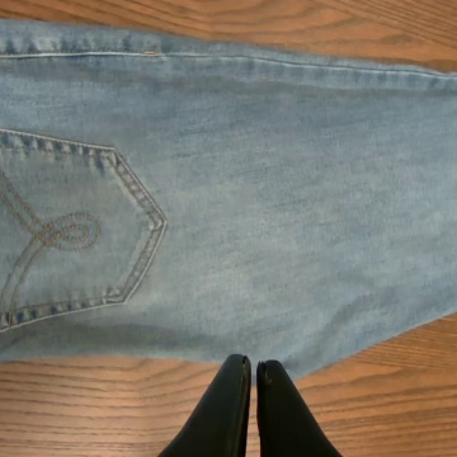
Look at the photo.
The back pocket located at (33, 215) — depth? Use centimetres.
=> Around 28.5 cm.
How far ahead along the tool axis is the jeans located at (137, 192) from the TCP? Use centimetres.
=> Around 21.1 cm.
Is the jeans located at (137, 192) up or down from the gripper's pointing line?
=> Down.
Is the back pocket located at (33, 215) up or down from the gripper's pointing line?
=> Down.
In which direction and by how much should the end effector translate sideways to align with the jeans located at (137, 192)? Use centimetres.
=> Left by 8.6 cm.
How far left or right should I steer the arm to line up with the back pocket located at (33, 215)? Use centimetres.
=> Left by 15.4 cm.
